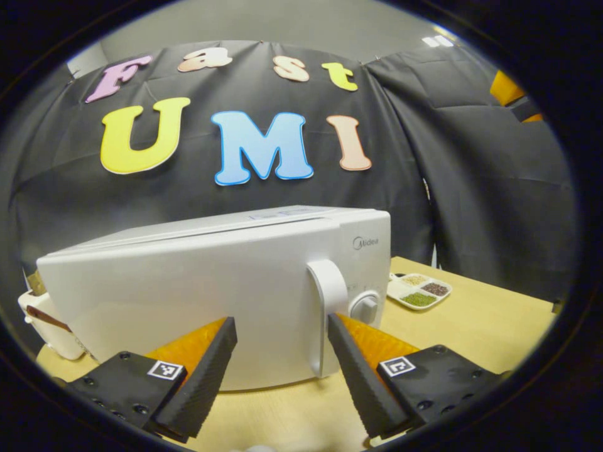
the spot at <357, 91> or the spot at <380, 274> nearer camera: spot at <380, 274>
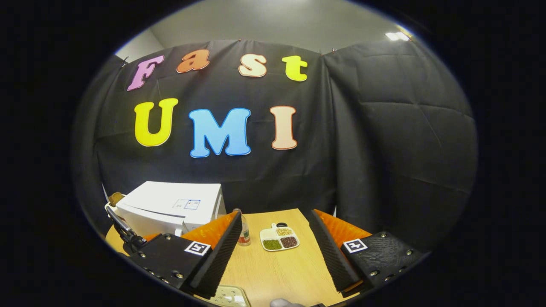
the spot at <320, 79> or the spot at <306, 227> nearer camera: spot at <306, 227>
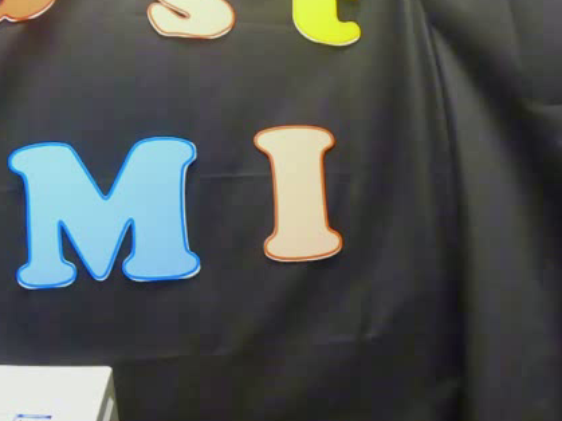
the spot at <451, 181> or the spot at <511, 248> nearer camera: spot at <511, 248>
